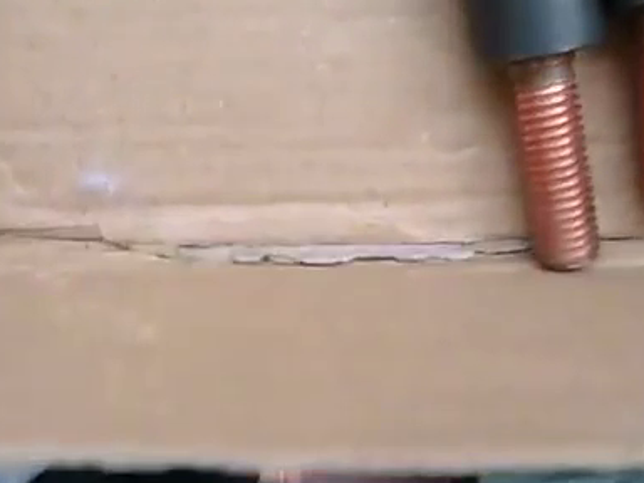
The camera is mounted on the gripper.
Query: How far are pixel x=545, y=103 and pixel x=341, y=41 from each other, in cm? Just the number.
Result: 3.0
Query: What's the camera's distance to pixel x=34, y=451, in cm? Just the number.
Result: 6.8
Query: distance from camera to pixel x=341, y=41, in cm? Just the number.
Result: 10.8
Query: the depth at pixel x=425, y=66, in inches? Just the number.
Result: 4.3
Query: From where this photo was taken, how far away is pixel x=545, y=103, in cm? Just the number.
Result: 10.2
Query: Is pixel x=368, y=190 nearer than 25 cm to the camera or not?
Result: Yes.
